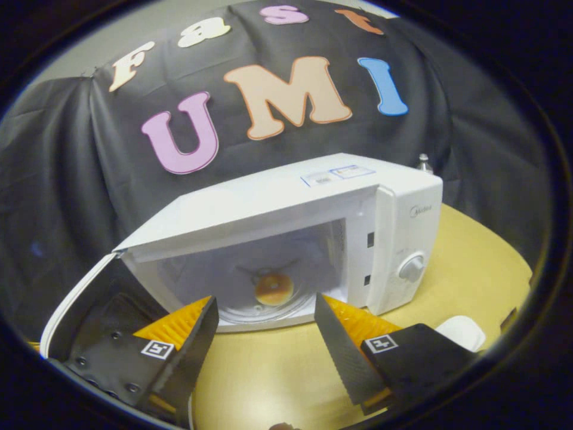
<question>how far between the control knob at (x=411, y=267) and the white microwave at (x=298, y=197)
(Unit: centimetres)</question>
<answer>17.9</answer>
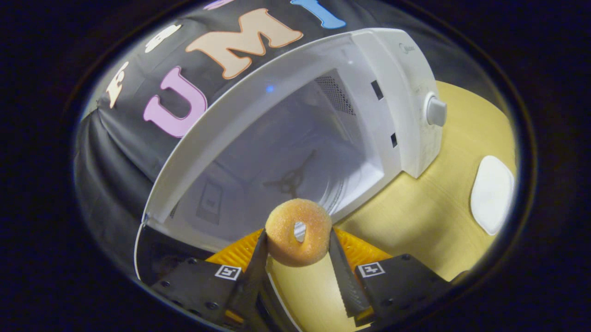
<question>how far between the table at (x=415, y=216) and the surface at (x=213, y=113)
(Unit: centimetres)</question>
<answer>28.9</answer>
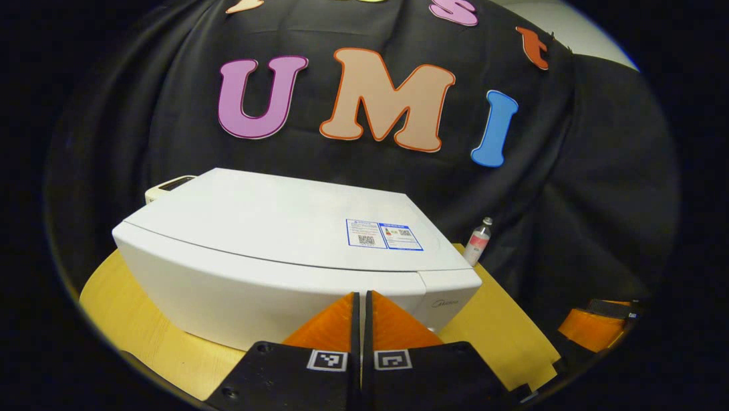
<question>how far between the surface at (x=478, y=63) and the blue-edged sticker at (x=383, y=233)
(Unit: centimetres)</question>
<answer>68.1</answer>
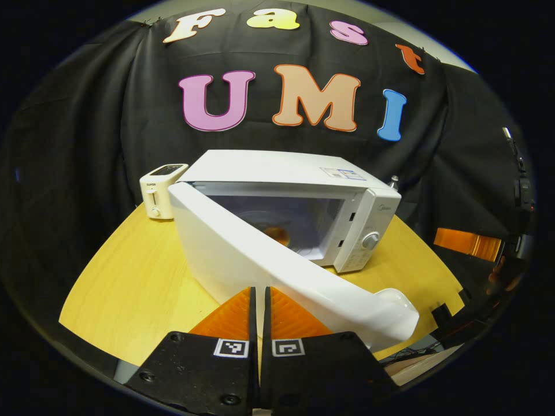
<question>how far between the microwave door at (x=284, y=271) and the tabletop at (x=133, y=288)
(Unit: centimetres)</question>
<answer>37.9</answer>
